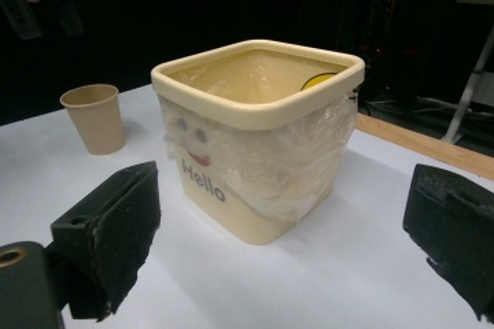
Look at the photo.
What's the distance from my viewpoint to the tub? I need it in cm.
21 centimetres.
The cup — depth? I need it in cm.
39 centimetres.
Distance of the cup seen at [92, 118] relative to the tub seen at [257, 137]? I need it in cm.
28 centimetres.
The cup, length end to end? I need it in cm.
10 centimetres.
